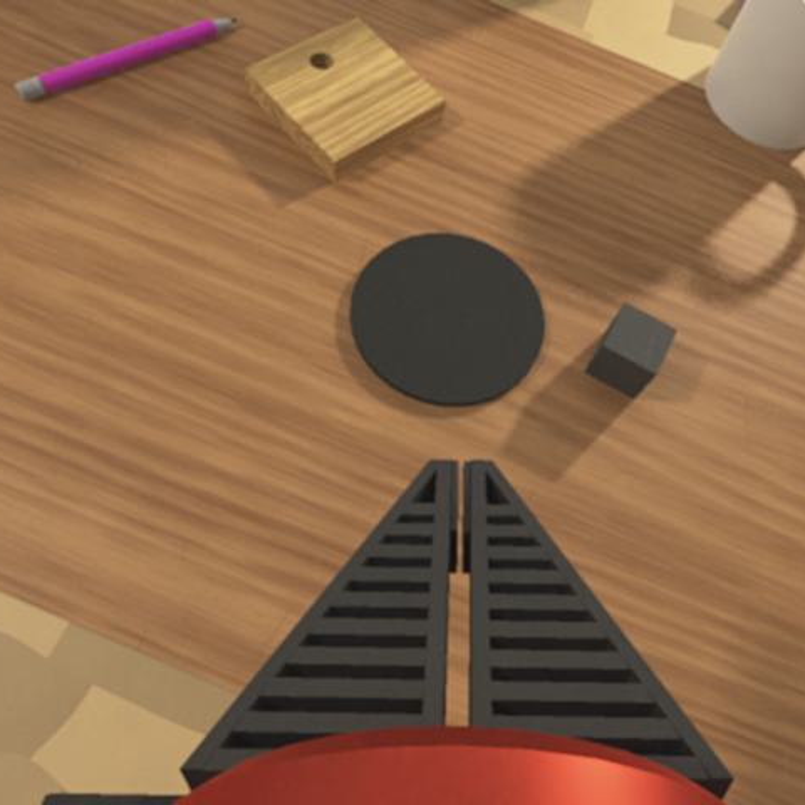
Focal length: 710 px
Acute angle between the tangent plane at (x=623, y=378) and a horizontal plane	90 deg
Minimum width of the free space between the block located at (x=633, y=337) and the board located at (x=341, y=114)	150mm
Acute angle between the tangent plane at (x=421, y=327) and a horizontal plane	0 deg
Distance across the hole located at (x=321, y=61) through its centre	13mm
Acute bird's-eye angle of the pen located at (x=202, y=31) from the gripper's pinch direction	38 deg
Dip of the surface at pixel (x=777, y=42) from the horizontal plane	89 deg
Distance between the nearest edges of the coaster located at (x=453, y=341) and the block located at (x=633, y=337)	24mm
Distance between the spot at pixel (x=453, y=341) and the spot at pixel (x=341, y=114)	136mm
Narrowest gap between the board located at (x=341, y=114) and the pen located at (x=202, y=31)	40mm
